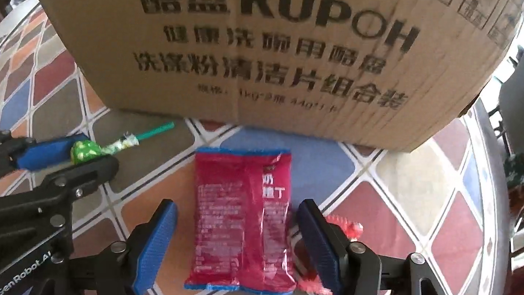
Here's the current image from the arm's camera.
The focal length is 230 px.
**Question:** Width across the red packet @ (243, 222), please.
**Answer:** 0.047 m

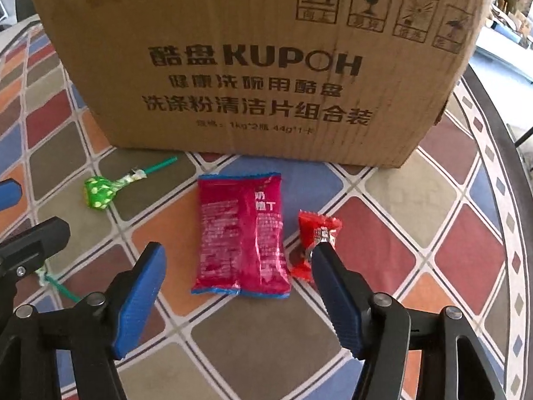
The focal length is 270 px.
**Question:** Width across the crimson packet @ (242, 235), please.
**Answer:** 0.048 m

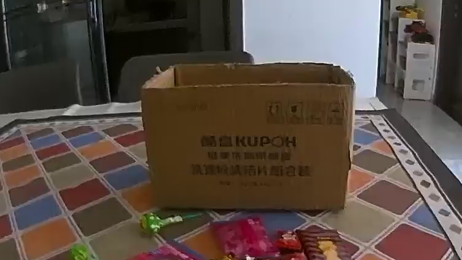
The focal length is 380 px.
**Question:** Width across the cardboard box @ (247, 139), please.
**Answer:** 0.227 m

